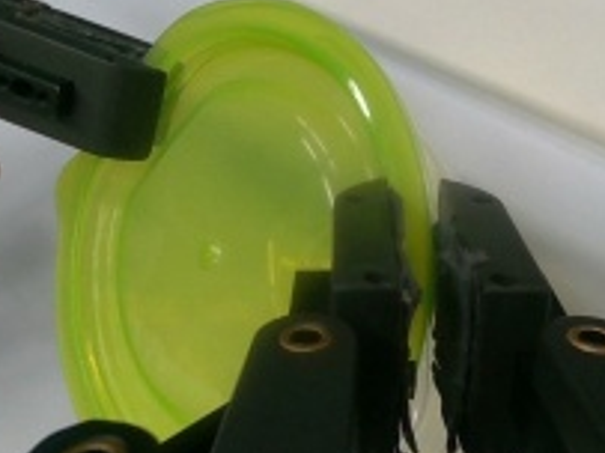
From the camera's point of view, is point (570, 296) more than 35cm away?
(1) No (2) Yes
(1)
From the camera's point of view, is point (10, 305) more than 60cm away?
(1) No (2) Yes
(1)
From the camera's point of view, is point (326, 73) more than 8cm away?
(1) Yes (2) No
(1)
